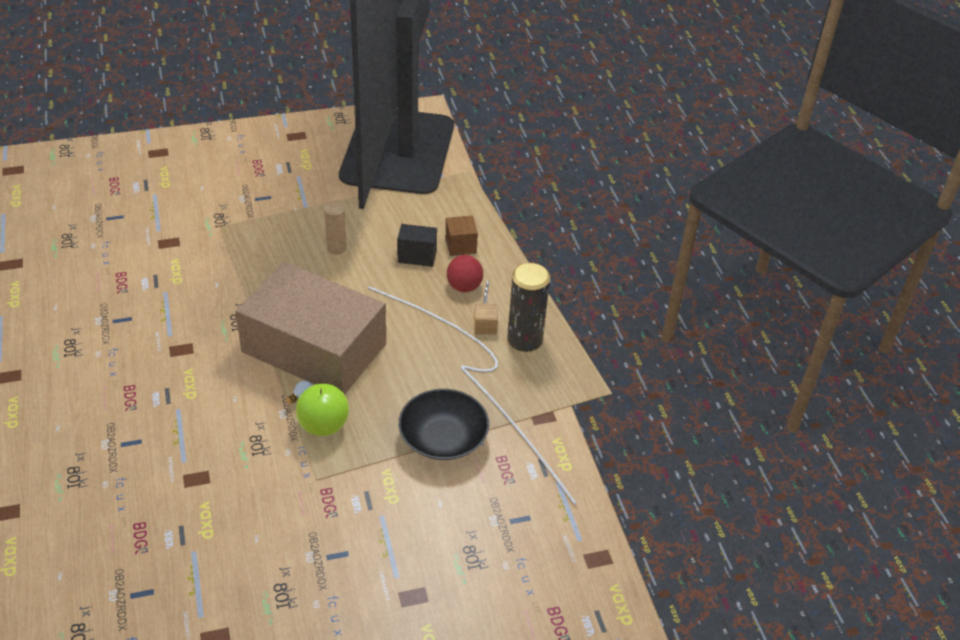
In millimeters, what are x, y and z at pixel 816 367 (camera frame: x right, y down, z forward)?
(729, 103, 2551)

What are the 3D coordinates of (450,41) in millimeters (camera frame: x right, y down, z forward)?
(-95, -901, 3811)

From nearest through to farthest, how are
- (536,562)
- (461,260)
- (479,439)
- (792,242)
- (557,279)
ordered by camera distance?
(536,562) < (479,439) < (461,260) < (792,242) < (557,279)

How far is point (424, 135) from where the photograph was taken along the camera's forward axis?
205.4 cm

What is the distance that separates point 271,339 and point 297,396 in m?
0.089

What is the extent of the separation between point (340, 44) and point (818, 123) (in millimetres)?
1514

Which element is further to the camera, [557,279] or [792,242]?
[557,279]

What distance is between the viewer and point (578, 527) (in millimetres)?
1503

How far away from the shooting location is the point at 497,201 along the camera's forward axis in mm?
3250

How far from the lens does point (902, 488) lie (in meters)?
2.608

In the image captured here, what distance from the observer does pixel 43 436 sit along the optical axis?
157.0 cm

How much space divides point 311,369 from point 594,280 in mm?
1516

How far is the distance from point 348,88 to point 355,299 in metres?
2.074

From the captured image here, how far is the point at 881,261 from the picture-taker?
2.444 metres

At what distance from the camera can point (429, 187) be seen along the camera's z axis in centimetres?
195.4

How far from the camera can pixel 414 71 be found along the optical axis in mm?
1903

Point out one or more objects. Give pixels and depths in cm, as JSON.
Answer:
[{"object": "can", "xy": [528, 307], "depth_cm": 164.2}, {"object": "cylinder", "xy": [335, 228], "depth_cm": 180.5}]

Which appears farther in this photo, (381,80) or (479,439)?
(381,80)
